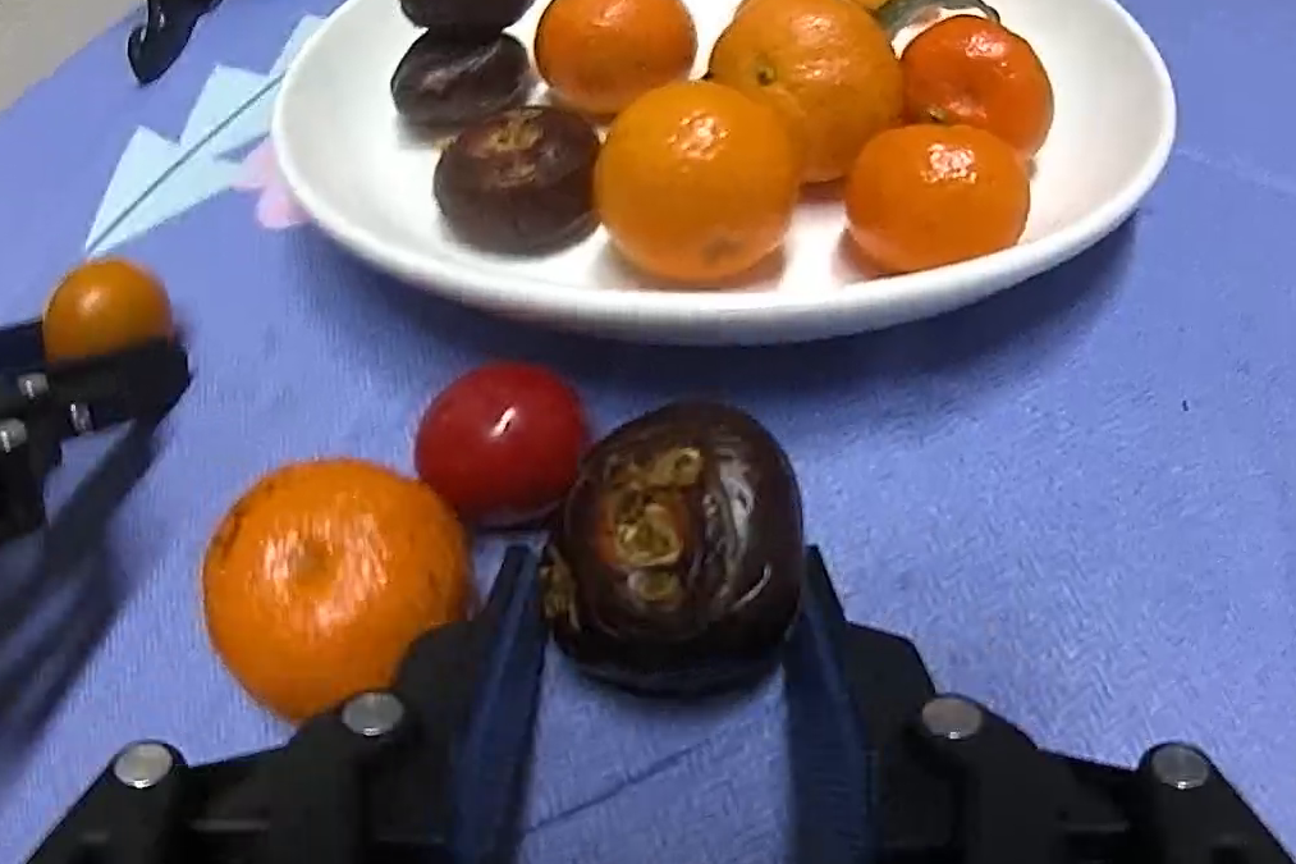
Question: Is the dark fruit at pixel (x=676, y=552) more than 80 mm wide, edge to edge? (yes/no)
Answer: no

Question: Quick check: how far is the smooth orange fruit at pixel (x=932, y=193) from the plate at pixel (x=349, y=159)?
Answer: 148 mm

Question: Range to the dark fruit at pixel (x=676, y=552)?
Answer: 107 mm

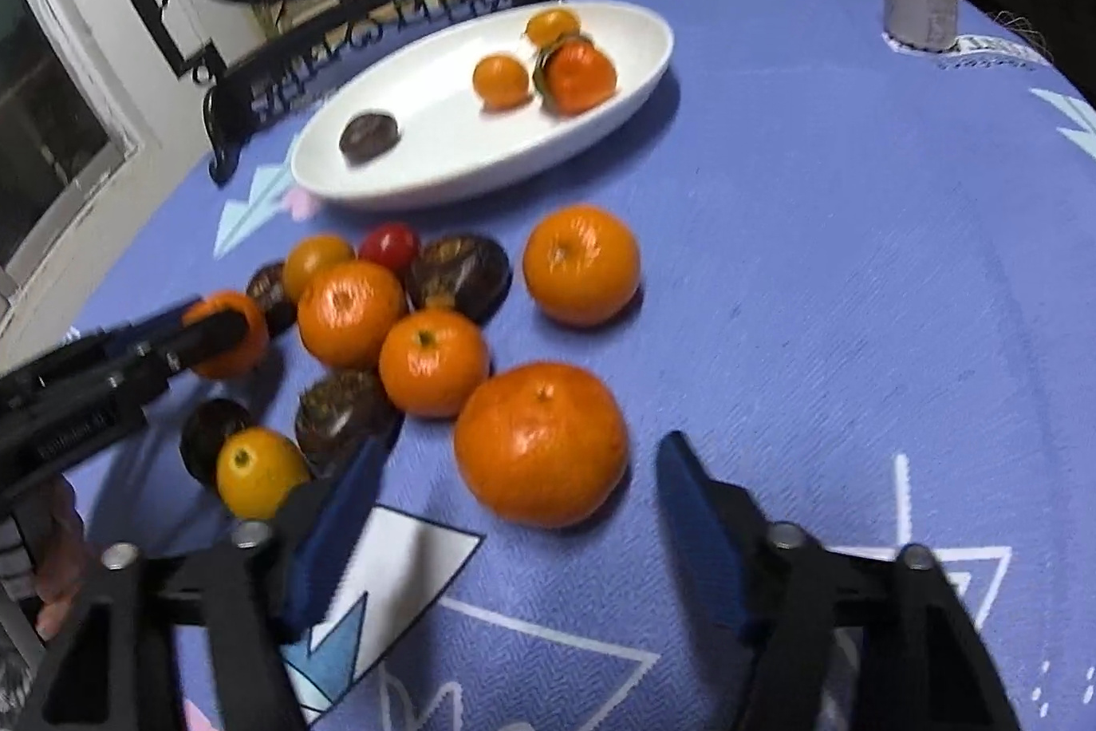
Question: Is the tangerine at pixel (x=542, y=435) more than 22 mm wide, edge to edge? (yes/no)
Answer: yes

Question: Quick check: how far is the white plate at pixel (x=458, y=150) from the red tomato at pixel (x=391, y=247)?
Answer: 100 mm

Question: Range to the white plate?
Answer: 277 mm

